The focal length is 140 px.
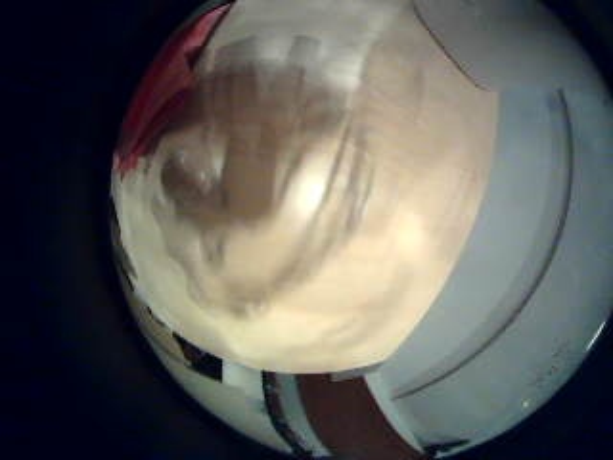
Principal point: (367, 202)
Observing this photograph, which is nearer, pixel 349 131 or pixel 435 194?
pixel 349 131

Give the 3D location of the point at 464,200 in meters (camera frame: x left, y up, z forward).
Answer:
(-0.112, 0.003, 0.147)

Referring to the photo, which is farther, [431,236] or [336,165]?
[431,236]

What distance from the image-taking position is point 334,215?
3.76 inches

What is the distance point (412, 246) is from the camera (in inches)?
5.20

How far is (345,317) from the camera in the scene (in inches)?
5.05

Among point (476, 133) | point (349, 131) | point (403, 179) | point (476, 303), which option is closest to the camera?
point (349, 131)

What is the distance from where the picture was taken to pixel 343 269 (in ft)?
0.36

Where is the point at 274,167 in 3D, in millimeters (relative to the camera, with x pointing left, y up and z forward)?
(54, 20, 74)

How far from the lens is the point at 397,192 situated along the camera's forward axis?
0.358 ft

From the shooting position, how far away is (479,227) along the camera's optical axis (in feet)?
1.55

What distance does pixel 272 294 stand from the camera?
0.302 feet

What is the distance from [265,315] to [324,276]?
0.258 ft

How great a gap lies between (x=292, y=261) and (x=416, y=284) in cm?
14.3

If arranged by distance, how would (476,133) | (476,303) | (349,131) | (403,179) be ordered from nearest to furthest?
(349,131) → (403,179) → (476,133) → (476,303)

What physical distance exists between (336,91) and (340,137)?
3.0cm

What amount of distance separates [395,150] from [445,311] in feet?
2.40

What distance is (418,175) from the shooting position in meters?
0.11

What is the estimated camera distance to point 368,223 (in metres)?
0.11

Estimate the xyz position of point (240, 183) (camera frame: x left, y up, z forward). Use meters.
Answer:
(0.076, 0.012, 0.067)

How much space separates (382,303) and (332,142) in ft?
0.55

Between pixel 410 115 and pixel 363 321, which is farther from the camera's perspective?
pixel 363 321

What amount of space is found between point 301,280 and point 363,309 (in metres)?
0.08
